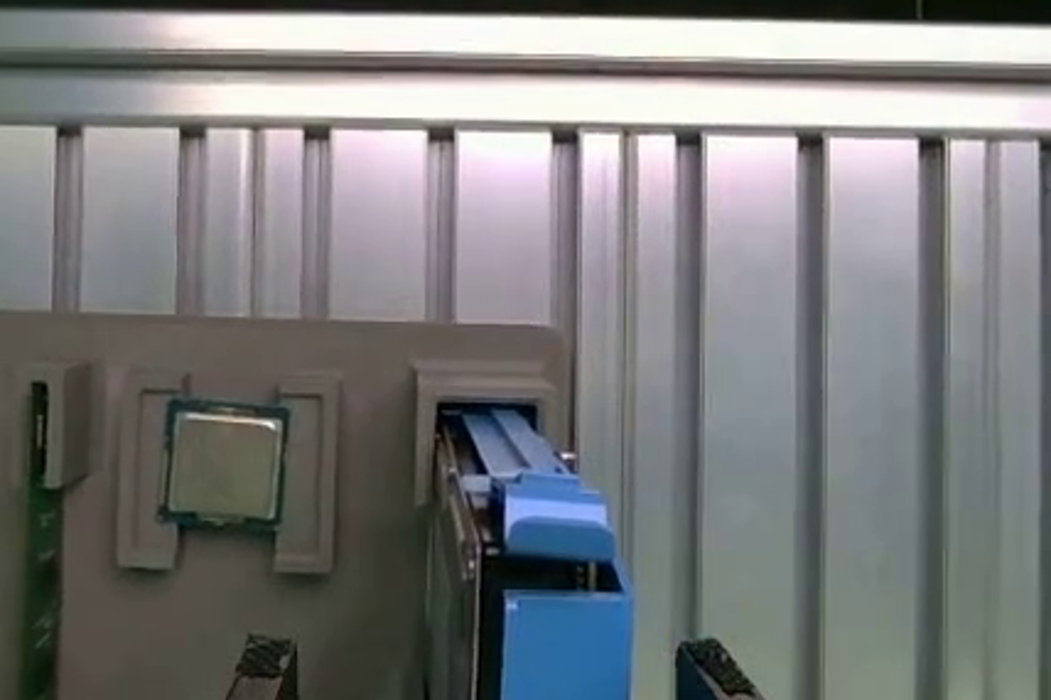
| the disk camera distance | 15.1 centimetres |
| width across the square processor chip | 3.5 centimetres |
| Euclidean the disk at (526, 632)–the square processor chip at (222, 465) | 15.5 centimetres |
